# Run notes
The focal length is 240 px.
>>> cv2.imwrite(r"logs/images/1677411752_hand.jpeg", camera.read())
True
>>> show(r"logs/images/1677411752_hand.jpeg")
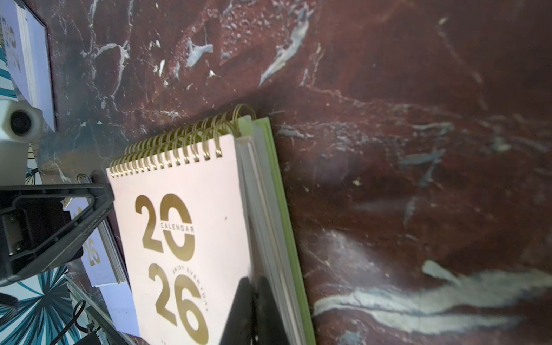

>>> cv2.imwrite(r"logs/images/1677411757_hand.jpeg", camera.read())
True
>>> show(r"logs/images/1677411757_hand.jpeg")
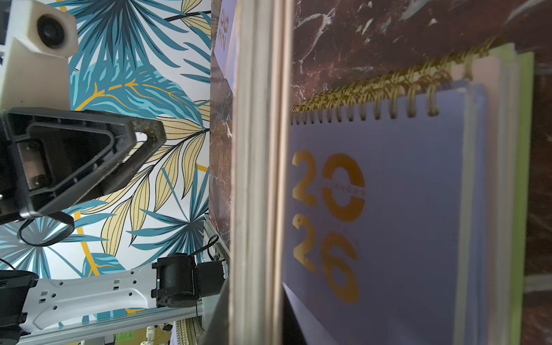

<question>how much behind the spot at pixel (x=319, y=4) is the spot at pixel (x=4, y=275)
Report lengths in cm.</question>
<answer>11.5</answer>
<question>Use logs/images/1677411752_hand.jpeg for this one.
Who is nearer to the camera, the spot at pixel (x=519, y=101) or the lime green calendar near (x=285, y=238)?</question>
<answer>spot at pixel (x=519, y=101)</answer>
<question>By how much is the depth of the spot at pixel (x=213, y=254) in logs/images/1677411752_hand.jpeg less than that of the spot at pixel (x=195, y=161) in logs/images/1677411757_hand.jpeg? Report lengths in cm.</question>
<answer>65.9</answer>
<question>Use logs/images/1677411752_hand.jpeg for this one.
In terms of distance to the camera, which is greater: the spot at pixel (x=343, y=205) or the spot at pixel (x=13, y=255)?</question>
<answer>spot at pixel (x=13, y=255)</answer>
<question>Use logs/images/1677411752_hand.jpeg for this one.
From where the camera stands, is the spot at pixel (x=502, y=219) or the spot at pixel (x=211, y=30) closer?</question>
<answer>spot at pixel (x=502, y=219)</answer>
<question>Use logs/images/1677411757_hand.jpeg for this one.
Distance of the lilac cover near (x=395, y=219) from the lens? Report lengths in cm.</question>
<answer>11.2</answer>
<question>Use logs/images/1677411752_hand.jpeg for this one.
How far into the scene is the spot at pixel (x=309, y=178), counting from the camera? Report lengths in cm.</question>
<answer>11.4</answer>
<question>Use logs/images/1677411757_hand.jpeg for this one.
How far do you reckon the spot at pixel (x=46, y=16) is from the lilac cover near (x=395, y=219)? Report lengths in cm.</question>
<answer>25.0</answer>
